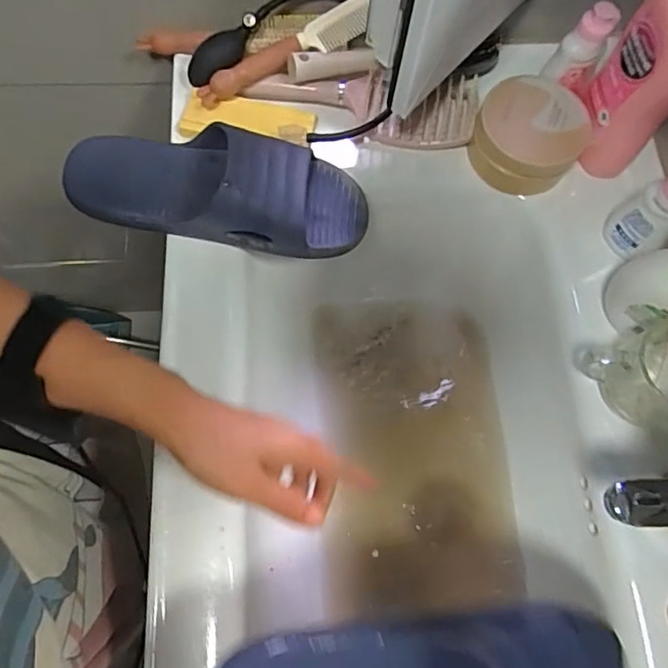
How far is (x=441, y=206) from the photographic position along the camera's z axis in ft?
1.895

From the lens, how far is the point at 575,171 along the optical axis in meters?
0.551

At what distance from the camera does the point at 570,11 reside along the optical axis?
1.880 ft

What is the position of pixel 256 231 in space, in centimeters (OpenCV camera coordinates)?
(-7.0, -9.2, 47.7)

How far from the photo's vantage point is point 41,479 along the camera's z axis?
431 millimetres

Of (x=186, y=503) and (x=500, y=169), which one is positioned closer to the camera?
(x=186, y=503)

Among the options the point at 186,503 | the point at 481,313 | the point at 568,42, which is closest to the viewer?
the point at 186,503

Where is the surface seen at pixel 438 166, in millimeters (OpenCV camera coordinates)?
(110, -176, 561)

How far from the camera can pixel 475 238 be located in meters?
0.586

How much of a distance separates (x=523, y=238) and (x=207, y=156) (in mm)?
339

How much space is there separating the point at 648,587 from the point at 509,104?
44.4 centimetres

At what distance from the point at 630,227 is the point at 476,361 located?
0.660 feet

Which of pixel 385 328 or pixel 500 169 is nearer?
pixel 500 169

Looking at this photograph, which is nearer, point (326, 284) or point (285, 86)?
point (285, 86)

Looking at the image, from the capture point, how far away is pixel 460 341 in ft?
1.987

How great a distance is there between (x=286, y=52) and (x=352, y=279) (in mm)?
241

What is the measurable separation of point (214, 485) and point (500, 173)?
1.319ft

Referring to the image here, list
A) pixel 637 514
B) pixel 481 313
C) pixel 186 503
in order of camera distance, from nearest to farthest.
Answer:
1. pixel 637 514
2. pixel 186 503
3. pixel 481 313

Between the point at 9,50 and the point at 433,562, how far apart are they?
724 mm

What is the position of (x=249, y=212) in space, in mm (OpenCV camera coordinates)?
(-74, -106, 460)

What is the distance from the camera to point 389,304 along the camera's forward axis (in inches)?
24.15

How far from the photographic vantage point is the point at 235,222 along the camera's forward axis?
469 mm

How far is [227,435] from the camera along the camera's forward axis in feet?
1.061
